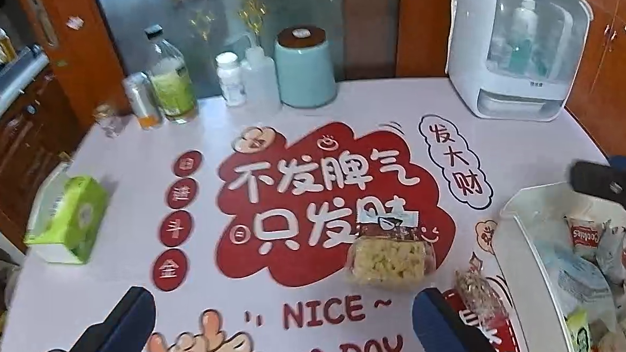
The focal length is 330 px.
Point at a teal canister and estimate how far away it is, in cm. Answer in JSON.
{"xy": [303, 66], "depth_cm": 52.0}
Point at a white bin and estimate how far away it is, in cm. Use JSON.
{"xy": [521, 229], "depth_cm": 28.0}
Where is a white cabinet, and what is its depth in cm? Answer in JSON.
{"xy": [518, 40], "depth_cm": 40.6}
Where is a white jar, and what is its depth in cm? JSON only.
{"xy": [229, 77], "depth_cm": 56.3}
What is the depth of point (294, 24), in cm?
58.5
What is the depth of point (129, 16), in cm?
52.9
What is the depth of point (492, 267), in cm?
34.3
